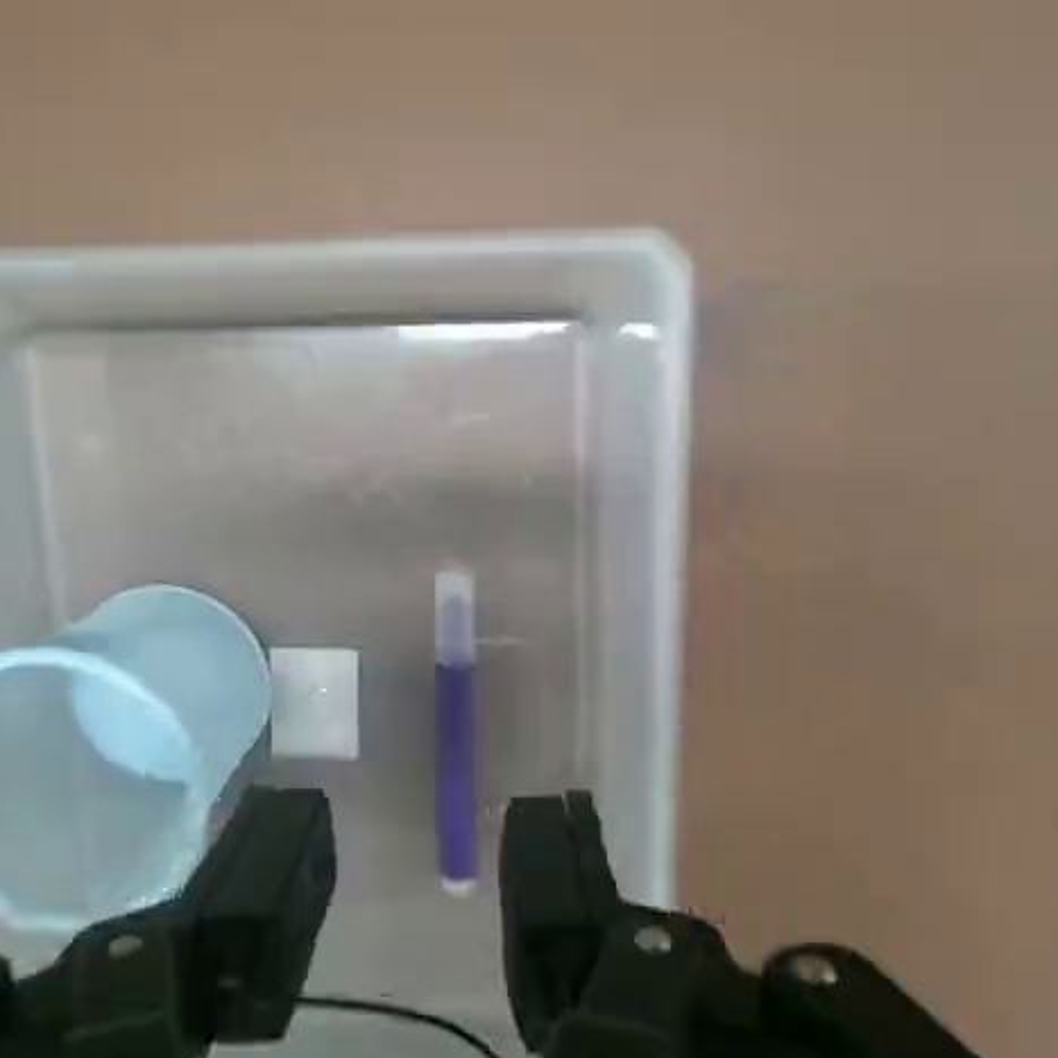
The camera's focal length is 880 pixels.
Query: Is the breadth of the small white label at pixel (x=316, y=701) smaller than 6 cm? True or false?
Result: True.
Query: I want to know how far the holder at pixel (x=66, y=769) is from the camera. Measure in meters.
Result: Close to 0.347 m.
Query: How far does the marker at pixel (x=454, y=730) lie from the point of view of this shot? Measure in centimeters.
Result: Around 35.3 cm.
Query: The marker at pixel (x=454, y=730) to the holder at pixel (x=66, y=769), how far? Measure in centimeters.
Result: I get 15.5 cm.
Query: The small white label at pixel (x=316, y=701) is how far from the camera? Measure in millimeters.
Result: The camera is 355 mm from the small white label at pixel (x=316, y=701).
